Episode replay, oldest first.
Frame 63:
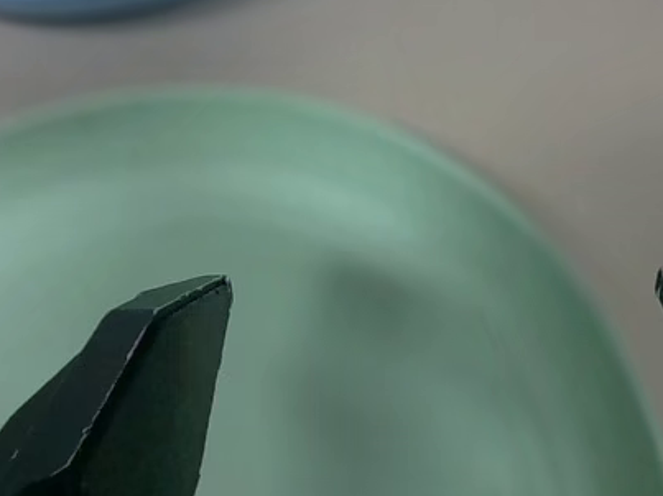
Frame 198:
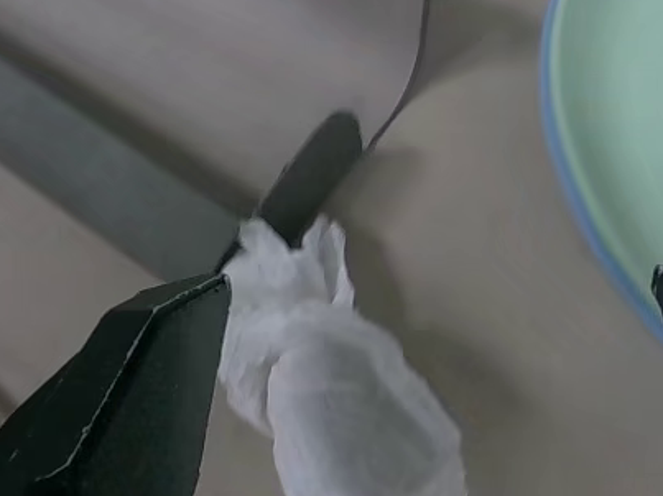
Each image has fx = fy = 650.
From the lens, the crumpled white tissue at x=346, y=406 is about five inches away.
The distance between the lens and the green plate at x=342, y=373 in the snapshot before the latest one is five inches.
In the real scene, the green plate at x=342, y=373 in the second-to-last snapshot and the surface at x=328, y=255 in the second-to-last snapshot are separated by one inch, point to point.
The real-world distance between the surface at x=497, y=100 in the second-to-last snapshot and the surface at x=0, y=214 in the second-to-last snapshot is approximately five inches.
